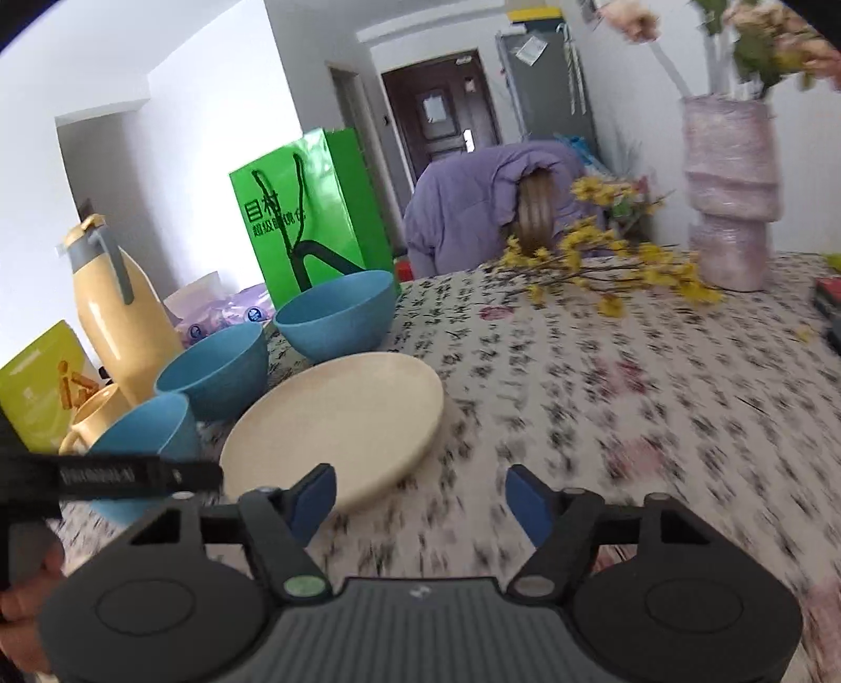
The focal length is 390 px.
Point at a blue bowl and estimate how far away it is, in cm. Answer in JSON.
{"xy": [346, 316], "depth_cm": 38.4}
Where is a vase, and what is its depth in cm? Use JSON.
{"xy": [725, 233], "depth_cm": 33.5}
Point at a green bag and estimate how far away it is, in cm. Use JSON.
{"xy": [308, 202], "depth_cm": 46.0}
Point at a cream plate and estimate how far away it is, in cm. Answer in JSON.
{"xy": [366, 413], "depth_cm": 35.0}
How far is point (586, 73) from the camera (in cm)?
191.3
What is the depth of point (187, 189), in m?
2.611
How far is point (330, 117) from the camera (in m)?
2.652
